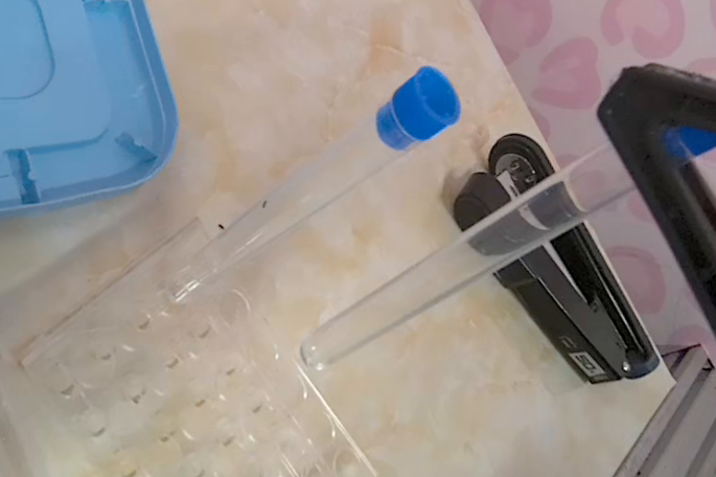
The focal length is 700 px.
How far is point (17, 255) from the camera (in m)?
0.27
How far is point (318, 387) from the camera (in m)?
0.33
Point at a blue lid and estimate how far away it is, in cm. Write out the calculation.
Pixel: (419, 111)
Opposite edges: (381, 136), (452, 85)
Size in the image = √((452 − 381)² + (136 − 85)²) = 87 px
True size ≈ 2.3 cm
Depth = focal length × true size ÷ size in the image = 700 × 2.3 ÷ 87 = 18.5 cm
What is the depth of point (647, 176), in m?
0.17
